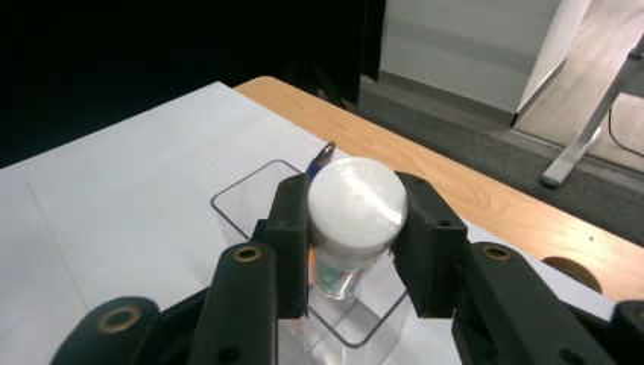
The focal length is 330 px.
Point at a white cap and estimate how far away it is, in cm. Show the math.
Pixel: (356, 192)
Opposite edges: (357, 157), (357, 257)
Apparent span = 257 - 157 = 100 px
Real span: about 2.9 cm
Depth = focal length * real span / apparent span = 330 * 2.9 / 100 = 9.6 cm
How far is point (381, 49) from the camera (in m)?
1.822
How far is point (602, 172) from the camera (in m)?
1.292
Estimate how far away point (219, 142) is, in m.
0.437
